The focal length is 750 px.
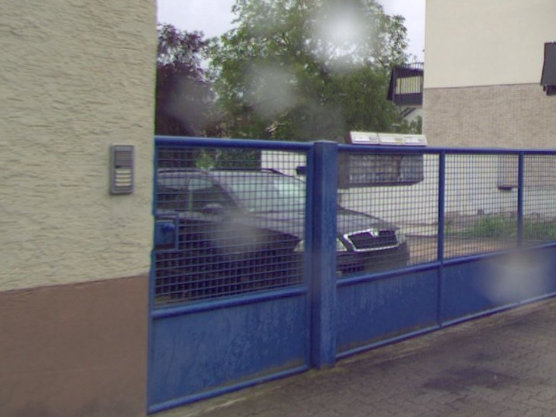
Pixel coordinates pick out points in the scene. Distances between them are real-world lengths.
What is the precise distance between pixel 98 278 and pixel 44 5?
7679mm

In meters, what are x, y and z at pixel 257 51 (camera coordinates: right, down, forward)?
(-1.15, -9.08, 45.69)

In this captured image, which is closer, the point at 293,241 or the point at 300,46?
the point at 293,241

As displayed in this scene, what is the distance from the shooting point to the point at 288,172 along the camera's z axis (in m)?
4.70

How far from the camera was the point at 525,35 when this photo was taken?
66.6 feet

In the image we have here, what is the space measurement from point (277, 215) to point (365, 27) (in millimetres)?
41768

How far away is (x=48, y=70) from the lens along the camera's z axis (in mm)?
3887

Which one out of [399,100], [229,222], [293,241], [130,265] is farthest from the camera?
[399,100]

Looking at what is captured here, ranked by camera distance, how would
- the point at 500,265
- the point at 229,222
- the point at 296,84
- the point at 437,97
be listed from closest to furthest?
1. the point at 229,222
2. the point at 500,265
3. the point at 437,97
4. the point at 296,84

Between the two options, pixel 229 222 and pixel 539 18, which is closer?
pixel 229 222

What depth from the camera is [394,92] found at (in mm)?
24738

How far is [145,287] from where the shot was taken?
9939mm

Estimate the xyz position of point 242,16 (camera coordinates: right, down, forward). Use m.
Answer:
(-2.09, -11.56, 47.74)

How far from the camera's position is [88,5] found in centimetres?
396

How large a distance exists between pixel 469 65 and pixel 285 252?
18.4 meters

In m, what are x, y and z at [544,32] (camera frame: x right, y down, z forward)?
(7.42, -4.74, 19.84)

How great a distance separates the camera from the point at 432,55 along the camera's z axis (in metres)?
23.0

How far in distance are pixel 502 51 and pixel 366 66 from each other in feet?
75.9

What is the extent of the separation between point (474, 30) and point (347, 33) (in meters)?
23.9

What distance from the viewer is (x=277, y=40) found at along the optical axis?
45166mm

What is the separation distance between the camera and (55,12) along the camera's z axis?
12.8ft

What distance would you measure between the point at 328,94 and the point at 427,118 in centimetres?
2037

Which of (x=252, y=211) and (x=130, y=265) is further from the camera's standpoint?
(x=130, y=265)
